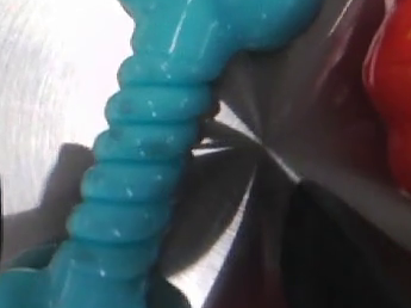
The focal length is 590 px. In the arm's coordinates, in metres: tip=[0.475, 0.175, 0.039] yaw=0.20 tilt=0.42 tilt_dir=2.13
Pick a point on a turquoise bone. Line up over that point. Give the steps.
Turquoise bone: pixel (163, 107)
Where the gripper would land: (149, 215)
Gap right in the image ≈ 0.003 m
Gap up in the image ≈ 0.026 m
Image right, in the arm's axes = (cos(yaw), sin(yaw)) = (cos(0.20), sin(0.20)) = (0.980, 0.199)
Image up, in the arm's axes = (-sin(yaw), cos(yaw)) = (-0.199, 0.980)
Move = gap right · image right + gap up · image up = 0.003 · (0.980, 0.199) + 0.026 · (-0.199, 0.980) = (-0.002, 0.026) m
Target = tip + move = (0.475, 0.175) + (-0.002, 0.026) = (0.473, 0.201) m
Length of the move = √((-0.002)² + 0.026²) = 0.026 m
Lined up before the move (within 0.02 m)? 0.026 ≥ 0.02, so no
